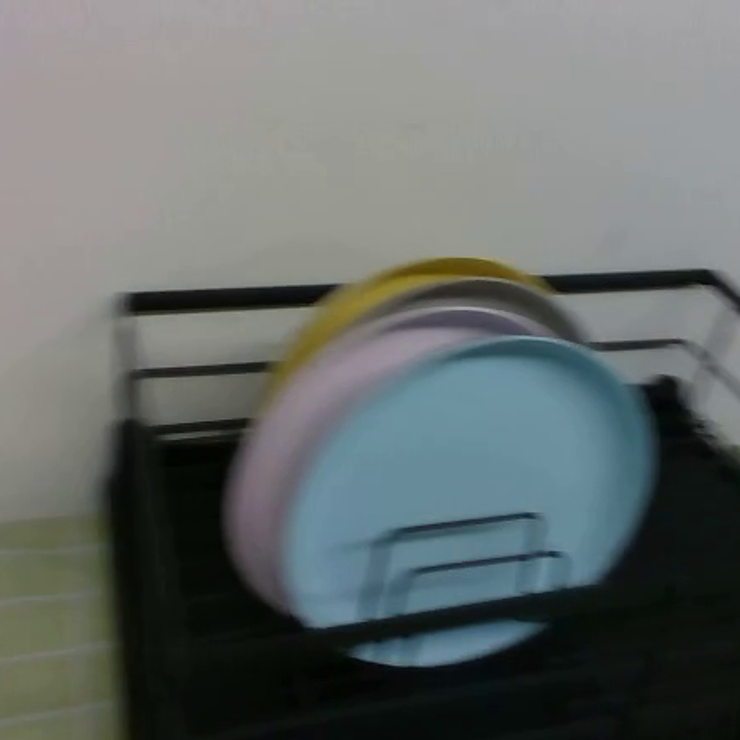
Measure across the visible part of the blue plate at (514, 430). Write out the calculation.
Physical size ≈ 19.4 cm
Edges: (291, 502), (652, 442)
Size in pixels = √((652 - 291)² + (502 - 442)²) = 366 px
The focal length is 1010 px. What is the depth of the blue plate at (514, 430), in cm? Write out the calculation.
Depth = focal length × physical size / size in pixels = 1010 × 19.4 / 366 = 53.5 cm
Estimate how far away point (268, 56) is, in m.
0.54
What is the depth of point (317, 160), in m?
0.58
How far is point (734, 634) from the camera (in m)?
0.60
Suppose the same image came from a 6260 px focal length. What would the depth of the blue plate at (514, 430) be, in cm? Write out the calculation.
Depth = focal length × physical size / size in pixels = 6260 × 19.4 / 366 = 331.8 cm
